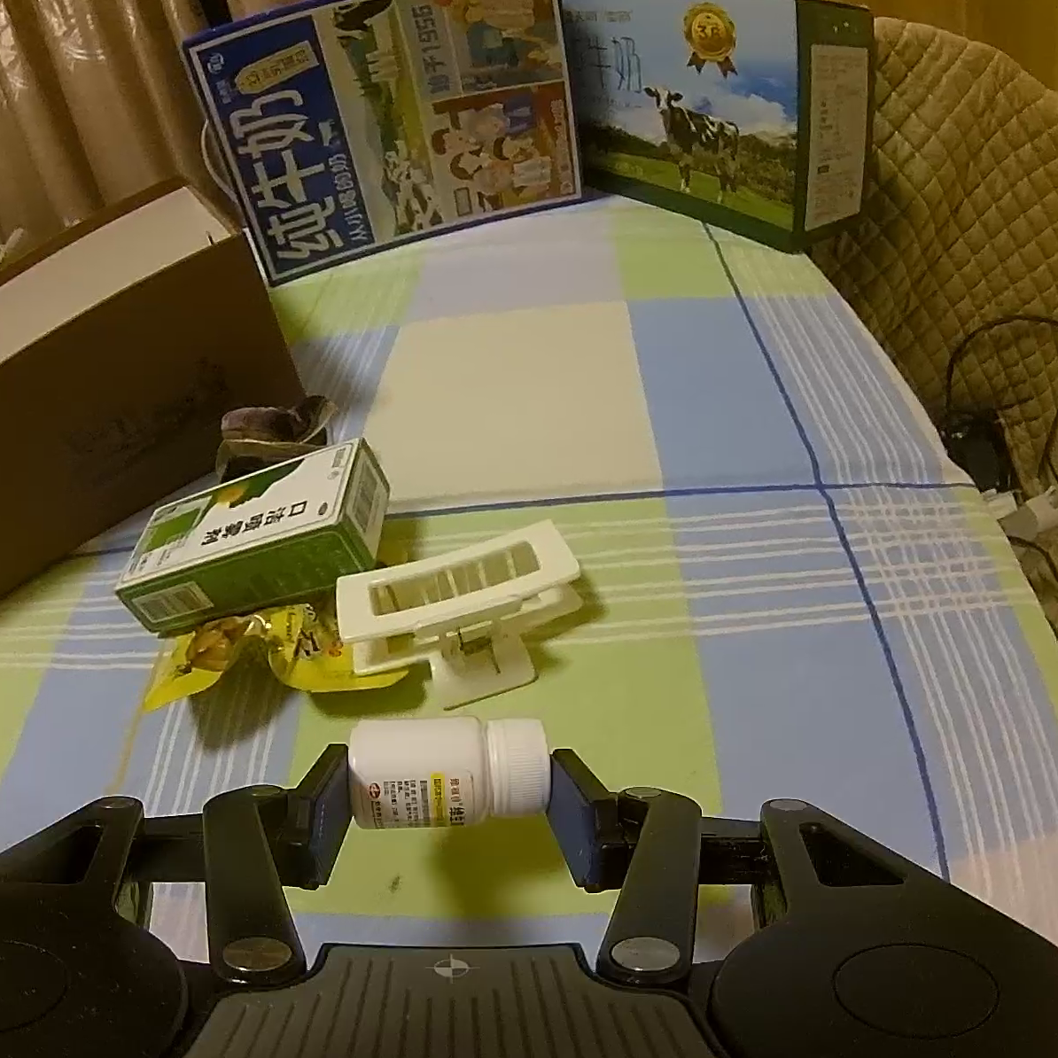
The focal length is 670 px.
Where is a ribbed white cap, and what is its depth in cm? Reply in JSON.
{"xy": [518, 752], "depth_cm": 13.6}
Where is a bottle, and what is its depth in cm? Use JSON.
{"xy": [415, 773], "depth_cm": 13.2}
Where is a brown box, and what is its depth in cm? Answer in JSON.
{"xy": [75, 389], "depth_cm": 27.3}
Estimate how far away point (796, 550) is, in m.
0.25
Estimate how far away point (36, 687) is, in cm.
28.0
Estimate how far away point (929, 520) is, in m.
0.24
